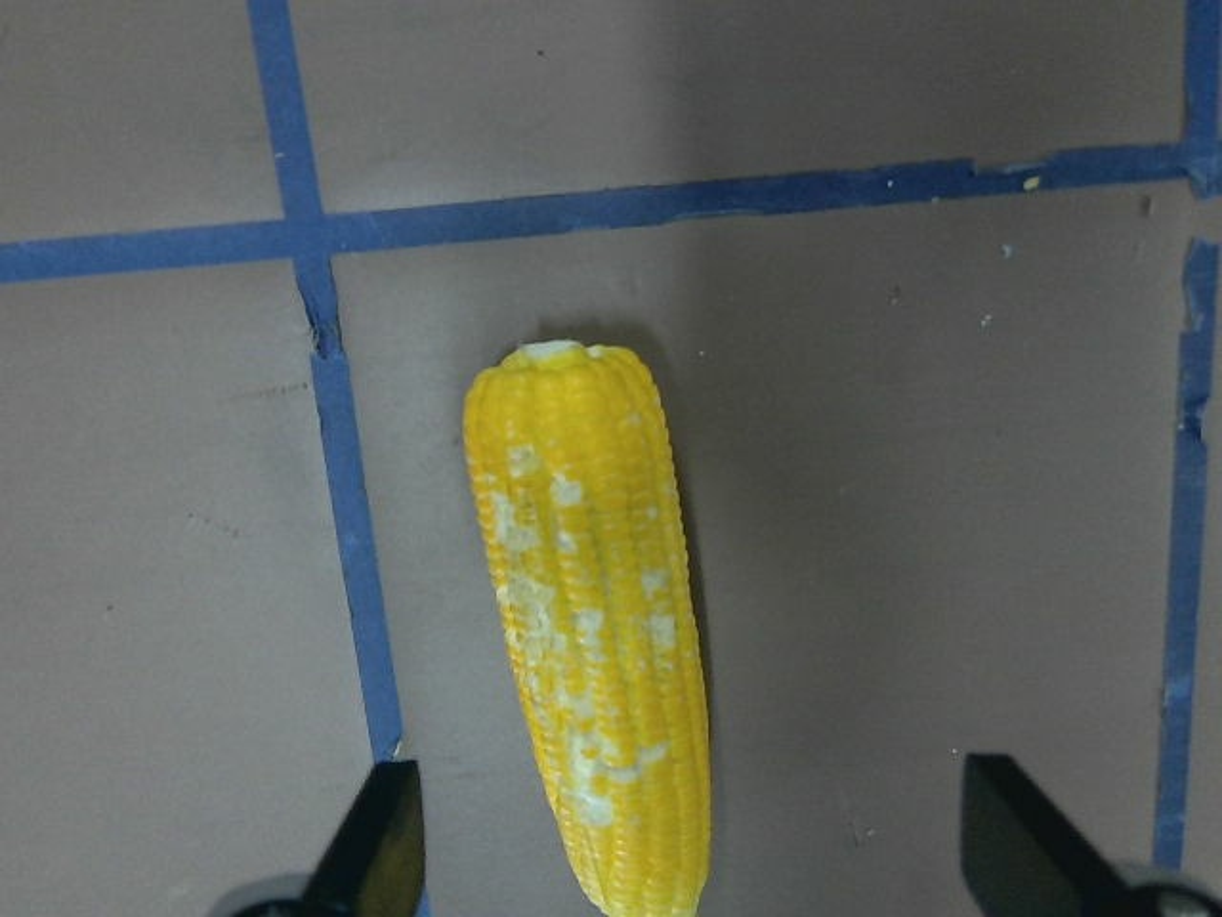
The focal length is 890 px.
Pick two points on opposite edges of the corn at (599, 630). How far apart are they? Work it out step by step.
Real span ≈ 4.4 cm
Edges: (507, 648), (691, 614)
Span in the image = √((691 - 507)² + (648 - 614)²) = 187 px
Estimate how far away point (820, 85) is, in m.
0.215
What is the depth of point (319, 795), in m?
0.250
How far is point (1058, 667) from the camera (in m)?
0.254
